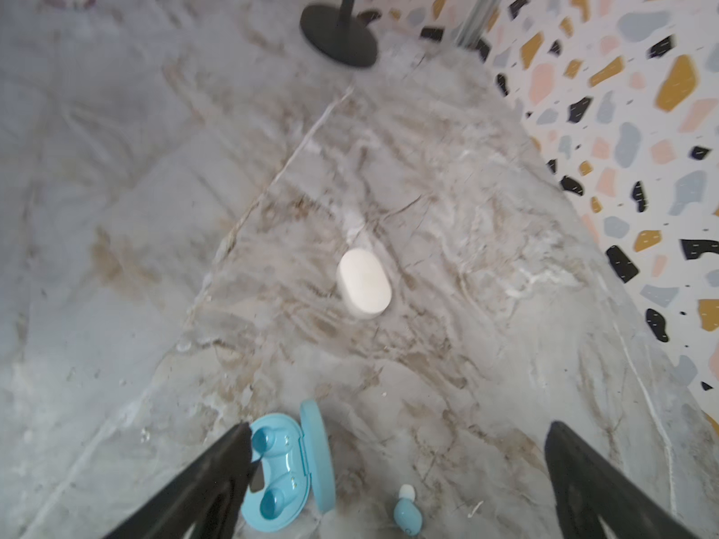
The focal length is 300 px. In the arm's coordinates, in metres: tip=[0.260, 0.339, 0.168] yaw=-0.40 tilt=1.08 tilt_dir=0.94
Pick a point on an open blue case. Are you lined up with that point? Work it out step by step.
Open blue case: pixel (286, 466)
Going straight down, the gripper lands at: (331, 455)
Error right in the picture ≈ -0.022 m
Error up in the picture ≈ -0.005 m
Picture right, in the arm's axes = (cos(yaw), sin(yaw)) = (cos(-0.40), sin(-0.40)) = (0.921, -0.389)
Picture up, in the arm's axes = (-sin(yaw), cos(yaw)) = (0.389, 0.921)
Move = error right · picture right + error up · picture up = -0.022 · (0.921, -0.389) + (-0.005) · (0.389, 0.921) = (-0.022, 0.004) m
Target = tip + move = (0.260, 0.339) + (-0.022, 0.004) = (0.238, 0.343) m
Length of the move = √((-0.022)² + 0.004²) = 0.022 m
Lined up (within 0.02 m)? 0.022 ≥ 0.02, so no
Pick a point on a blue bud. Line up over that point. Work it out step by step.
Blue bud: pixel (406, 511)
Going straight down, the gripper lands at: (331, 455)
Error right in the picture ≈ 0.064 m
Error up in the picture ≈ -0.028 m
Picture right, in the arm's axes = (cos(yaw), sin(yaw)) = (cos(-0.40), sin(-0.40)) = (0.921, -0.389)
Picture up, in the arm's axes = (-sin(yaw), cos(yaw)) = (0.389, 0.921)
Move = error right · picture right + error up · picture up = 0.064 · (0.921, -0.389) + (-0.028) · (0.389, 0.921) = (0.048, -0.051) m
Target = tip + move = (0.260, 0.339) + (0.048, -0.051) = (0.308, 0.288) m
Length of the move = √(0.048² + (-0.051)²) = 0.070 m
Already lined up (within 0.02 m)? 0.070 ≥ 0.02, so no
